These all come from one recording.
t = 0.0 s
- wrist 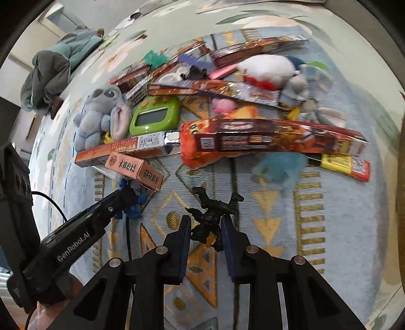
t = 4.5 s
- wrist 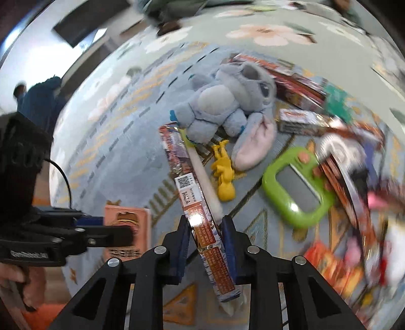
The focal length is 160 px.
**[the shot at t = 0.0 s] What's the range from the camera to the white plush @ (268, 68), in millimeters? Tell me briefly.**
About 114 millimeters from the camera.

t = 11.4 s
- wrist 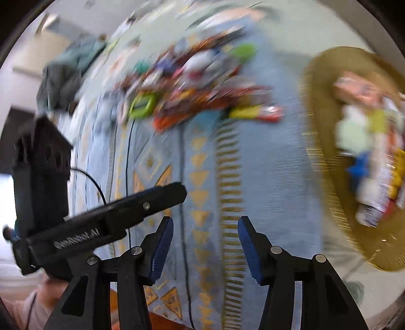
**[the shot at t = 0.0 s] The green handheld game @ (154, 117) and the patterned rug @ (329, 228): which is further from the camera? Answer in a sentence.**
The farther one is the green handheld game.

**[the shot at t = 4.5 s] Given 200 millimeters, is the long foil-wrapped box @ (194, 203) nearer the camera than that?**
yep

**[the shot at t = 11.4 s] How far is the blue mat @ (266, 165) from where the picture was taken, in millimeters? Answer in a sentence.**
The camera is 183 millimeters from the blue mat @ (266, 165).

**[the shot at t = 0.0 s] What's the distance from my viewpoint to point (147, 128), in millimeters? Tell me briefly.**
Maybe 181 millimeters.

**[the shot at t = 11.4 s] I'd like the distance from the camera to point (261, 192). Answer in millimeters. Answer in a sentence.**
Its depth is about 181 millimeters.

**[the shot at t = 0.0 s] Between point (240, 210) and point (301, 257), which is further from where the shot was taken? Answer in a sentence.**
Point (240, 210) sits farther back.

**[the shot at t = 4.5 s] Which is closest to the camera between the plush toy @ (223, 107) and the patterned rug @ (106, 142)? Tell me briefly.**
the plush toy

